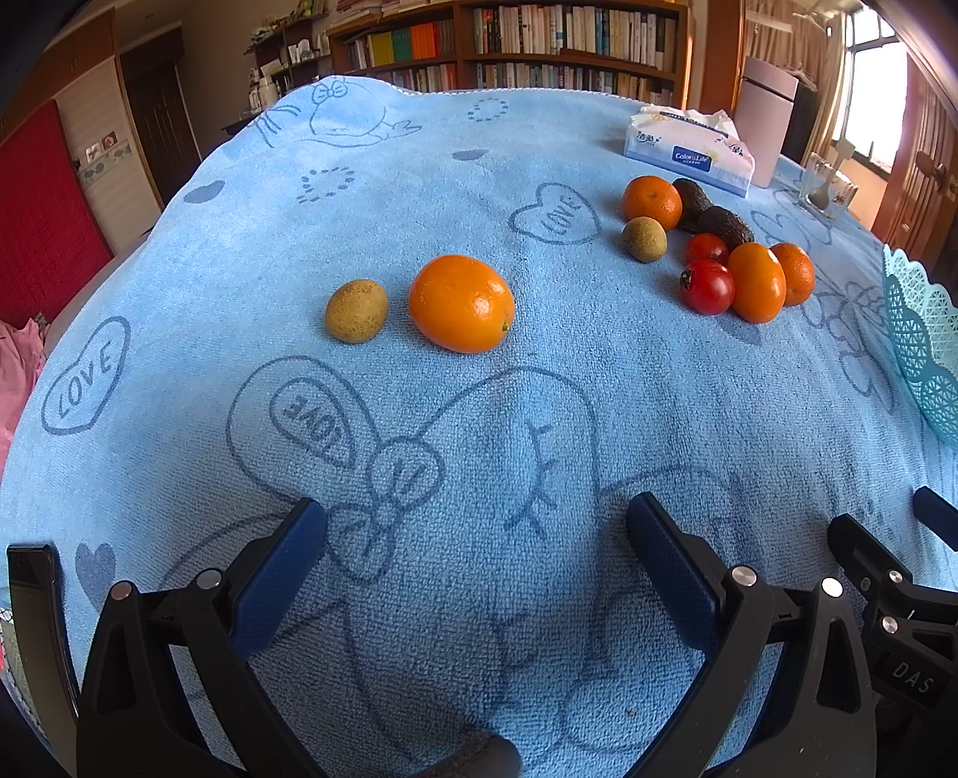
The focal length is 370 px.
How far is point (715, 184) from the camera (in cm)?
24.2
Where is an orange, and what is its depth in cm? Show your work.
Position in the image: (460, 303)
Edge pixels: (415, 278), (508, 330)
Span in pixels = √((508 - 415)² + (330 - 278)²) = 107 px
True span ≈ 4.0 cm
Distance = focal length · true span / span in pixels = 370 · 4.0 / 107 = 13.8 cm
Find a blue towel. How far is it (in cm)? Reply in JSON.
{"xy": [480, 587], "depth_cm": 9.3}
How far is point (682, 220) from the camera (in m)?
0.188
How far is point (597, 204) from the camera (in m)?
0.216
